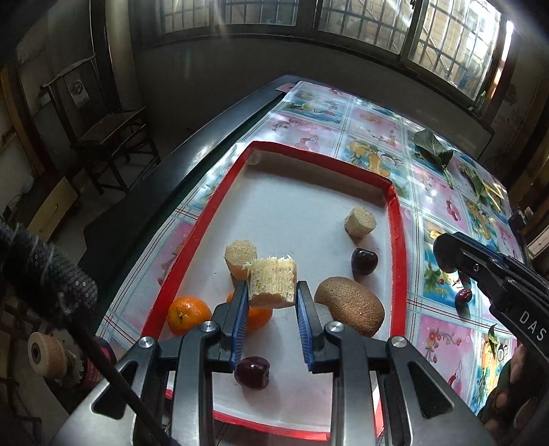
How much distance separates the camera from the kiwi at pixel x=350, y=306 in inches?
About 5.6 in from the camera.
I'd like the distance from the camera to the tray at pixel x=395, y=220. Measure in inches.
I'd estimate 8.8 in.
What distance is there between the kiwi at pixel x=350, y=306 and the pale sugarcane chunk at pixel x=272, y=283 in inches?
roughly 3.0 in
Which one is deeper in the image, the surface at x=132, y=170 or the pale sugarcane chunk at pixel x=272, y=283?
The surface at x=132, y=170 lies farther out.
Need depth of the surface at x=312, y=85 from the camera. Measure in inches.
It's roughly 18.6 in from the lens.
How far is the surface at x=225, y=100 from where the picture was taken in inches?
Its depth is about 49.8 in.
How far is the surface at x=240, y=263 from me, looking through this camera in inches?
6.6 in.
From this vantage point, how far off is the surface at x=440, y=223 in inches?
Looks like 10.1 in.
